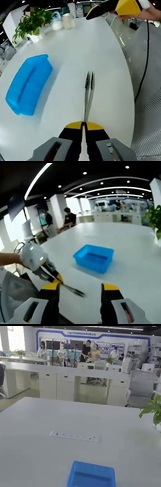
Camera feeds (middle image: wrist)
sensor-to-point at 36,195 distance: 2.4 metres
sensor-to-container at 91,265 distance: 0.3 metres
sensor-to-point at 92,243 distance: 0.5 metres
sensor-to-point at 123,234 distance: 0.6 metres
